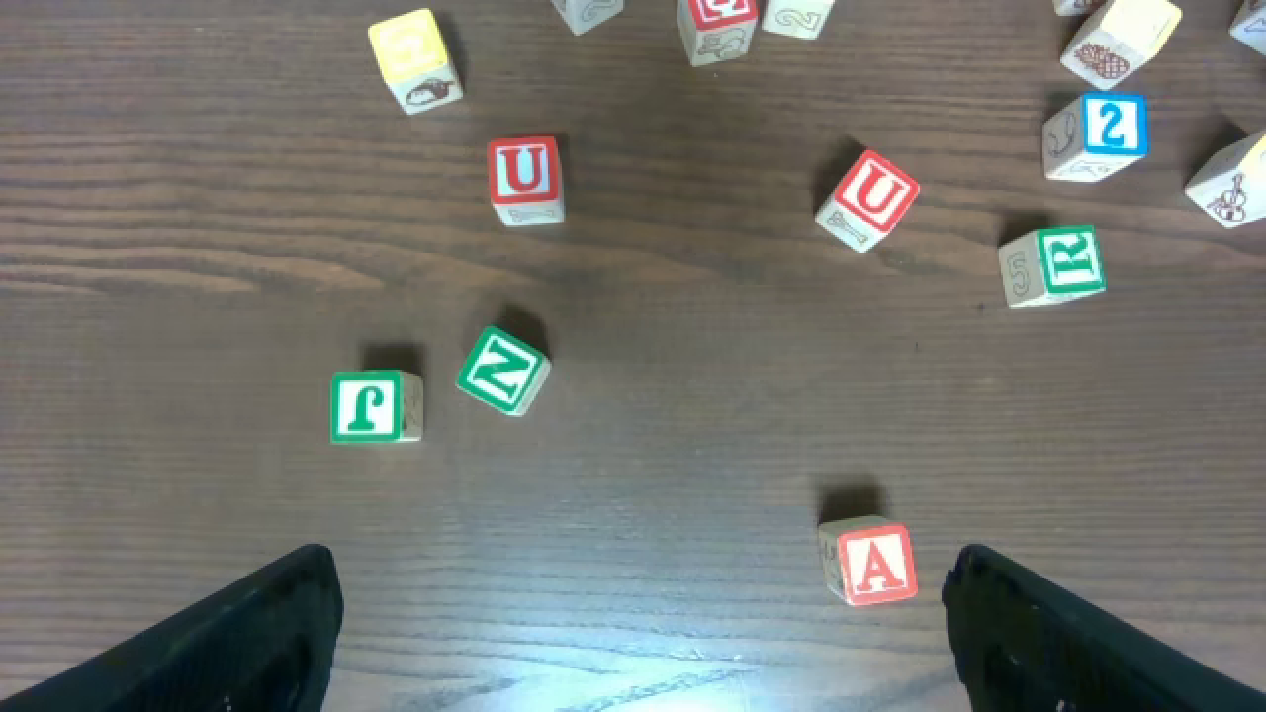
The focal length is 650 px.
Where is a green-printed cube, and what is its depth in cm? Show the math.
Location: (503, 374)
Edges: (471, 353), (536, 391)
Size in the image = √((536 − 471)² + (391 − 353)²) = 75 px
True size ≈ 3.2 cm
Distance = focal length × true size / size in the image = 650 × 3.2 / 75 = 27.7 cm
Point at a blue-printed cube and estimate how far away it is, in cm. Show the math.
Location: (1096, 131)
Edges: (1095, 93), (1095, 180)
Size in the image = 180 − 93 = 87 px
True size ≈ 4.1 cm
Distance = focal length × true size / size in the image = 650 × 4.1 / 87 = 30.6 cm
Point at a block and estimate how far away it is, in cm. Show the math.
Location: (416, 62)
Edges: (382, 75), (446, 50)
Size in the image = √((446 − 382)² + (75 − 50)²) = 69 px
True size ≈ 3.1 cm
Distance = focal length × true size / size in the image = 650 × 3.1 / 69 = 29.2 cm
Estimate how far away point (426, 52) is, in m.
0.290
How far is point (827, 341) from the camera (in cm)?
30.8
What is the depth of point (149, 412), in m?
0.299
